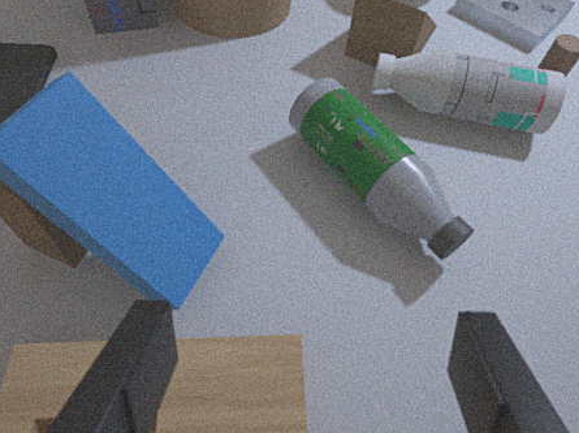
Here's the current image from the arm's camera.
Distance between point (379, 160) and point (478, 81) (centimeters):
13 cm
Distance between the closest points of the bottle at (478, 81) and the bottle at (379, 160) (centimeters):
4 cm
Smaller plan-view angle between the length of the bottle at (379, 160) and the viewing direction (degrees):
41 degrees
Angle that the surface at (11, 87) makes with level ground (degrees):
0 degrees
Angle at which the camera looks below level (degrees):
57 degrees
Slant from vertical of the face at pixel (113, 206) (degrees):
38 degrees
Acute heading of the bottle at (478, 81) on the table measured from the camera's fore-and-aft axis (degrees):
83 degrees
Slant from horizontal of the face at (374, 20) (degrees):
90 degrees
